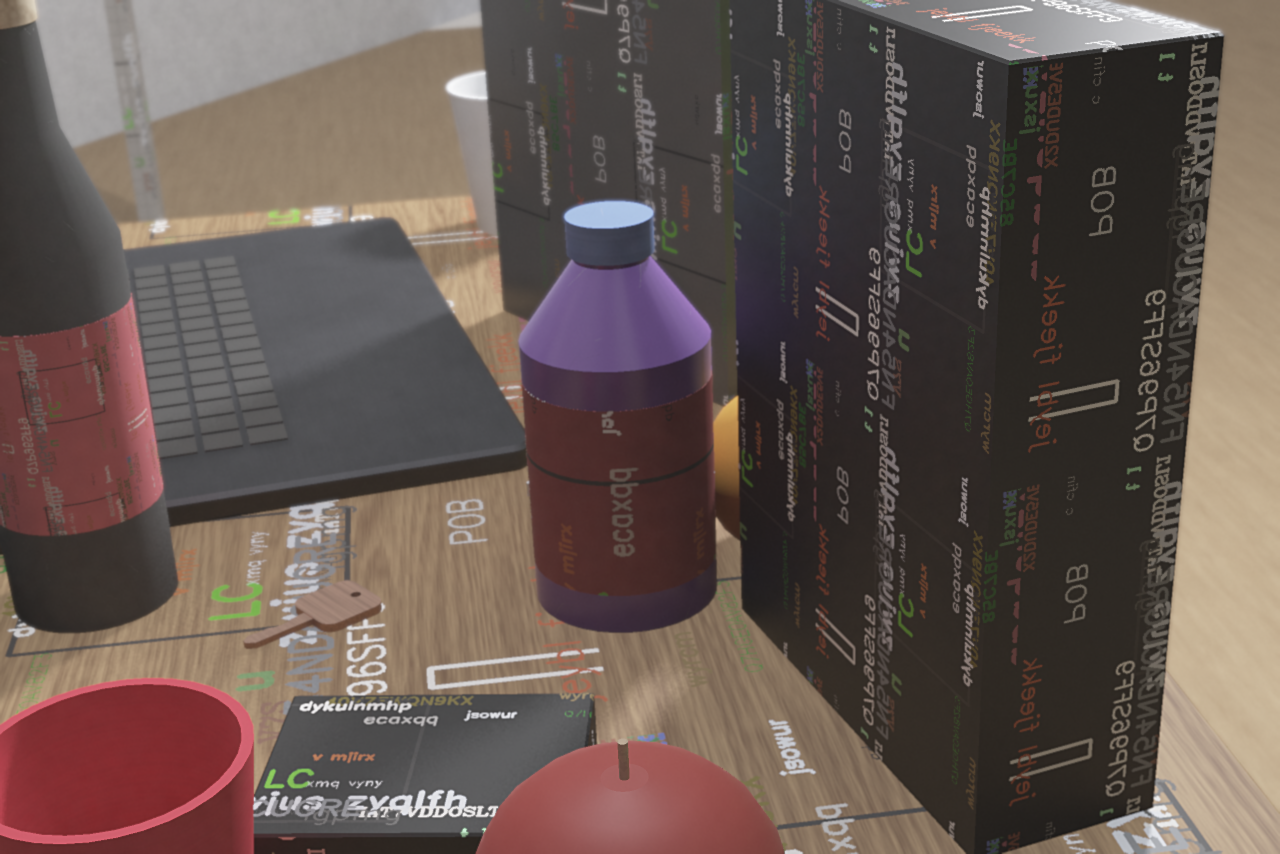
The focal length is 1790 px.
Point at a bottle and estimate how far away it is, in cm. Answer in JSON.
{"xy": [619, 433], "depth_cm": 60.0}
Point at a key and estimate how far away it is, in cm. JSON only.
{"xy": [324, 612], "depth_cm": 64.7}
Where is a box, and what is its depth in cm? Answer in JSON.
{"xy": [407, 768], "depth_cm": 51.2}
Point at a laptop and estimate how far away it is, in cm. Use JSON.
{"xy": [309, 371], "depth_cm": 83.8}
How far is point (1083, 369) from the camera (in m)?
0.456
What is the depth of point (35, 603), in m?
0.645
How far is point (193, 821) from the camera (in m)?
0.413
